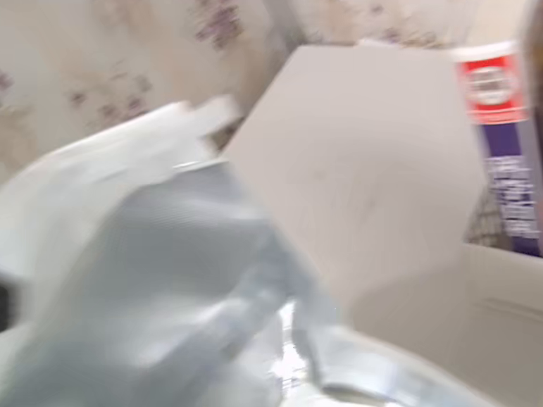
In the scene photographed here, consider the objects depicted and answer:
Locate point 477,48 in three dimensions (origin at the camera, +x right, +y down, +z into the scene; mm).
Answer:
(105, -71, 242)

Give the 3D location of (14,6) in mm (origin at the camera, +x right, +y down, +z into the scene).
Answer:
(-287, -202, 595)

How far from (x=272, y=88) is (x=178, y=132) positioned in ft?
2.05

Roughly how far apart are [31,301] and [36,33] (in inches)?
20.37

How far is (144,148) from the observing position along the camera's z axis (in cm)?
18.7

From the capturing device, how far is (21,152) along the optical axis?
618mm

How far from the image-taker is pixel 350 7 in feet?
2.51

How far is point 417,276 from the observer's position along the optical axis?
0.46 metres

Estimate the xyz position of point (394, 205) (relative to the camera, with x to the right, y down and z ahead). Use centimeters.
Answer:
(14.2, 0.5, 53.0)

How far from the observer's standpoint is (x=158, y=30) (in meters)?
0.71

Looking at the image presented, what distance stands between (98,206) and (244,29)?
2.209 feet

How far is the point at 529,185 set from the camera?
0.29 m

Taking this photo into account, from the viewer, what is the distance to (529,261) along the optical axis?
0.33 metres

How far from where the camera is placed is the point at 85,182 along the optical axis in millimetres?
182

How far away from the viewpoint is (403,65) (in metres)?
0.67
